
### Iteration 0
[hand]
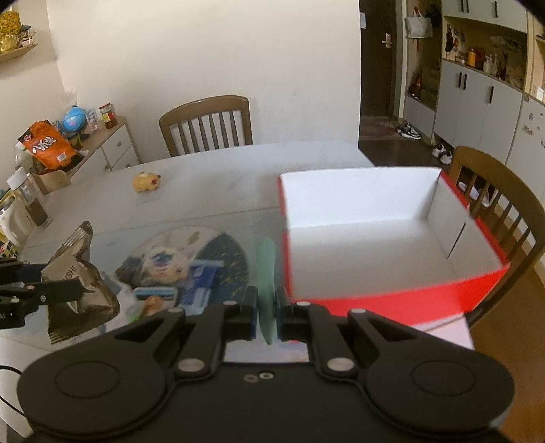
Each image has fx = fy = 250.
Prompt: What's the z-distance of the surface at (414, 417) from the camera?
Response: 3.4cm

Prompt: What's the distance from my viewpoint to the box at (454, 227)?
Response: 31.8cm

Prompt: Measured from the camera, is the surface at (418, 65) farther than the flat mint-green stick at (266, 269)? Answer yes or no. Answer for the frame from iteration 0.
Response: Yes


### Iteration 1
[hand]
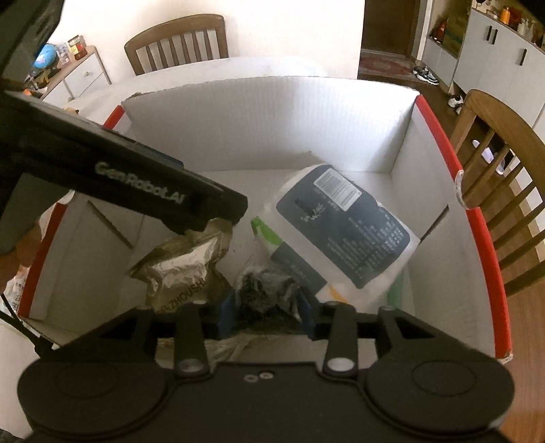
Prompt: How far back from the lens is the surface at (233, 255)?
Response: 22.3cm

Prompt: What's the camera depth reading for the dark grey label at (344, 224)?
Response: 17.5cm

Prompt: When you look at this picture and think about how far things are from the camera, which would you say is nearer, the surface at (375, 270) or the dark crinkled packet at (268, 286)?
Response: The dark crinkled packet at (268, 286)


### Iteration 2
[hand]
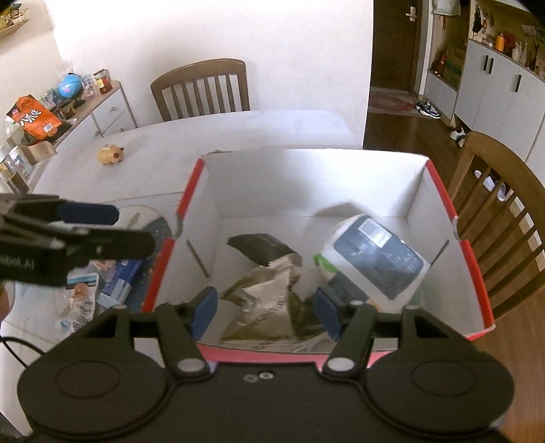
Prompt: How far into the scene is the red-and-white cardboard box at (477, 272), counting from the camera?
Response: 16.0cm

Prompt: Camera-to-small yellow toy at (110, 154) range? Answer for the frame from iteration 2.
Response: 49.1cm

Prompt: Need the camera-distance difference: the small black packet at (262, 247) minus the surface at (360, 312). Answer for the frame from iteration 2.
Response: 18.4cm

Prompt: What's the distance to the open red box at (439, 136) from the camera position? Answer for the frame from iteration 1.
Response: 14.1cm

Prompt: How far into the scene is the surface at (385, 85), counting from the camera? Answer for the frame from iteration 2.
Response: 234.0cm

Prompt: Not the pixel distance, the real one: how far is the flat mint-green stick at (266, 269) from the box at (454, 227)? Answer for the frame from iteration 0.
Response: 34.6cm

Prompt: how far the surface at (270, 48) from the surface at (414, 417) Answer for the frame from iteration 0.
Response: 132.6cm

